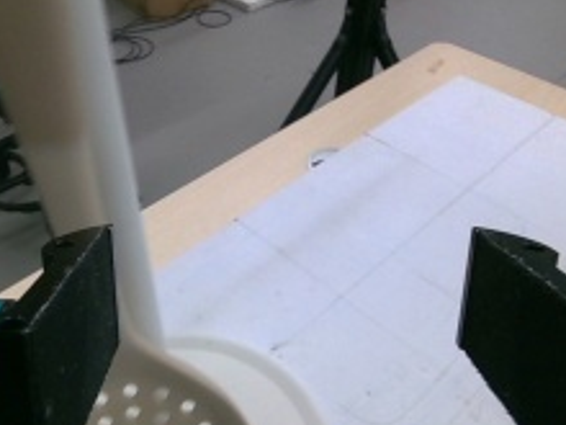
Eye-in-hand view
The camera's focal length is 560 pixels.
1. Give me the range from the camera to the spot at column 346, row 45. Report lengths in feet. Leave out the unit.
5.1
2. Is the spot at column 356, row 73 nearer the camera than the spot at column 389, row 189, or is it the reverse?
spot at column 389, row 189
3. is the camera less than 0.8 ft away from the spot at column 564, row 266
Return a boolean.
false
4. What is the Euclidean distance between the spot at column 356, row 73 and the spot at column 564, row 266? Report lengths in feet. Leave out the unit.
3.9
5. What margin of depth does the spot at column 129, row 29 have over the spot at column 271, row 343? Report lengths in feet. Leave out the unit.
5.7
